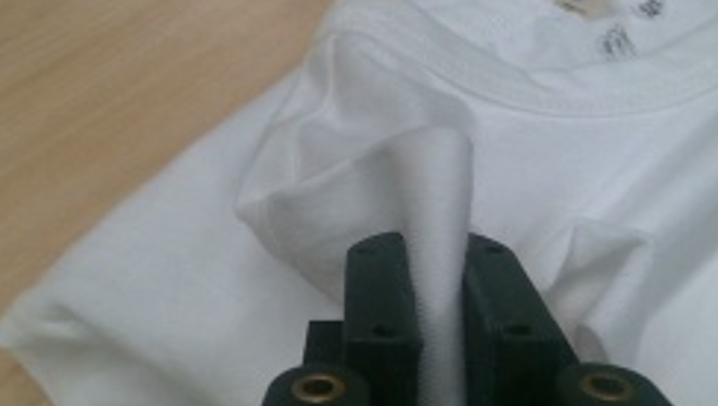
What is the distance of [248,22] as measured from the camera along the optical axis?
20.3 cm

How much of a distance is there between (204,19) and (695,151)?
148 millimetres

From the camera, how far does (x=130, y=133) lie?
18.2cm

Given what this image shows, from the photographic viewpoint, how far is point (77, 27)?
0.21 m

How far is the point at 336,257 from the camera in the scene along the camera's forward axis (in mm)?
106

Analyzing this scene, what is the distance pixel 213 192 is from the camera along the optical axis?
0.425 ft

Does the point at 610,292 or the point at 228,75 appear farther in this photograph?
the point at 228,75

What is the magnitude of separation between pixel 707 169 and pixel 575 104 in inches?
1.08

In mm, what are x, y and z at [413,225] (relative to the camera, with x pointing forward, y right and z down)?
(100, 8, 4)

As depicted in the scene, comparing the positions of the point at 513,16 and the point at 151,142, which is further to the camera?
the point at 151,142

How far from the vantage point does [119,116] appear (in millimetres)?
186

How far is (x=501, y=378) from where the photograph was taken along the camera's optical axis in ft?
0.24

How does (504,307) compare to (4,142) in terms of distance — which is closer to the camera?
(504,307)

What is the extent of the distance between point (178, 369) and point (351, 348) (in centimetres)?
4.1

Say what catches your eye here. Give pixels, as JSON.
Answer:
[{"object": "collar", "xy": [619, 60]}]

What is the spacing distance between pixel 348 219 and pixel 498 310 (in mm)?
35

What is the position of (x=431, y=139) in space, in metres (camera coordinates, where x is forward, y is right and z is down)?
(0.103, 0.012, -0.010)

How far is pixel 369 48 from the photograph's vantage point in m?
0.13
